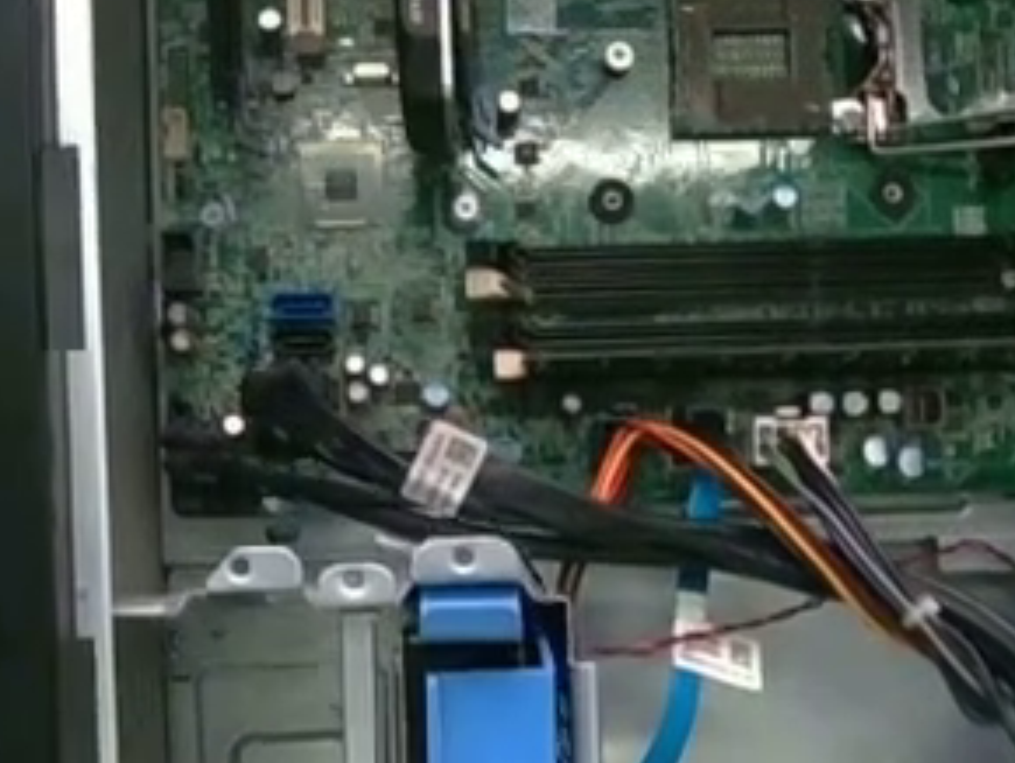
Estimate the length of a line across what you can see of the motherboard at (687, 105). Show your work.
Real size ~ 22.0 cm
Opposite edges: (159, 105), (1013, 105)
Size in the image = 1013 - 159 = 854 px
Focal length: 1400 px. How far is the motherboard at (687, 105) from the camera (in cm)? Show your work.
Depth = focal length * real size / size in the image = 1400 * 22.0 / 854 = 36.1 cm
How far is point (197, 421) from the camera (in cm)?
35.9
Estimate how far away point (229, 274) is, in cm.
36.4
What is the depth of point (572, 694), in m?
0.238
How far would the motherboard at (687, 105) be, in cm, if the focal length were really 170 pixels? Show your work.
Depth = focal length * real size / size in the image = 170 * 22.0 / 854 = 4.4 cm
